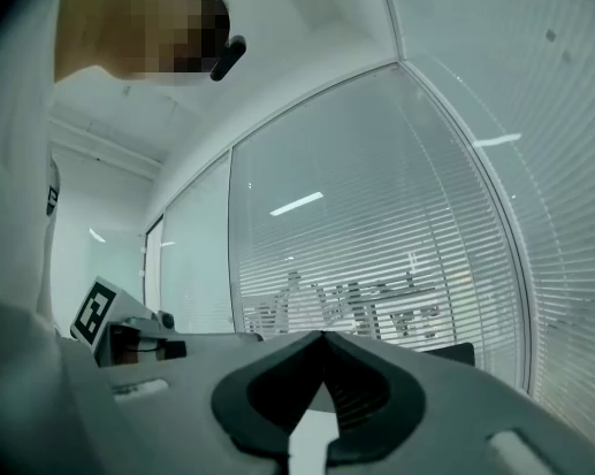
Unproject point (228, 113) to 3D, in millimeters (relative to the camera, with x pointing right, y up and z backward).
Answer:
(-648, 1105, -1355)

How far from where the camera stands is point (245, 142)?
1.120m

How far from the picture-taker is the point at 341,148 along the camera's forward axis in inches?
28.29

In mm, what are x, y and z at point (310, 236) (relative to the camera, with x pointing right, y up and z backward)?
(52, 5, -717)

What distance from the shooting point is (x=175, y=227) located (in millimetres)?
1495

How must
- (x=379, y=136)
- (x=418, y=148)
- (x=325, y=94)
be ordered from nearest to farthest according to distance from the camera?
(x=418, y=148) < (x=379, y=136) < (x=325, y=94)

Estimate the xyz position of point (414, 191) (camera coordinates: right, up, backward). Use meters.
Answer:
(0.417, 0.171, -0.527)

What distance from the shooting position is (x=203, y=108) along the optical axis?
65.71 inches

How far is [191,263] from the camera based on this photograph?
120.1 centimetres

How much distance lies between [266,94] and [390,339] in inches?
65.48

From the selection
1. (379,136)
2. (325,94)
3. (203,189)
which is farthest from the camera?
(203,189)

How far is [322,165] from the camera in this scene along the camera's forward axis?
75.3 centimetres

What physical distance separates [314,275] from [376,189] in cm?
41.6

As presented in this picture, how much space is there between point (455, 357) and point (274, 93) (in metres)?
1.713

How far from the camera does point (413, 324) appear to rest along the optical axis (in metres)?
0.457

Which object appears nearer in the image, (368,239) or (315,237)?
(368,239)

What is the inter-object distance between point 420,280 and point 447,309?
0.136 m

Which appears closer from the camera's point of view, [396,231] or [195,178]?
[396,231]

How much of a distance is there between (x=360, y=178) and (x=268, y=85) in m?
1.198

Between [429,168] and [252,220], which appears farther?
[252,220]

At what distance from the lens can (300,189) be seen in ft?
2.586

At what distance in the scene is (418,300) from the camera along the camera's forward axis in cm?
46.5

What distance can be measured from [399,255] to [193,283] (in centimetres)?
127.9
